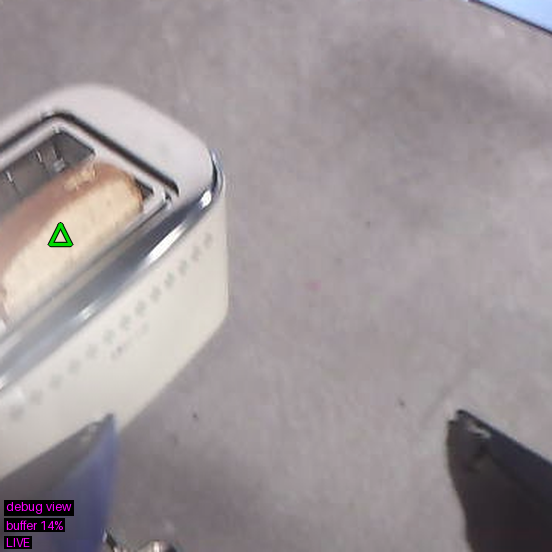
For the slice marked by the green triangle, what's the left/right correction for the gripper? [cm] left: 12.8 centimeters
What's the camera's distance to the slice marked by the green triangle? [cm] 39.8 centimeters
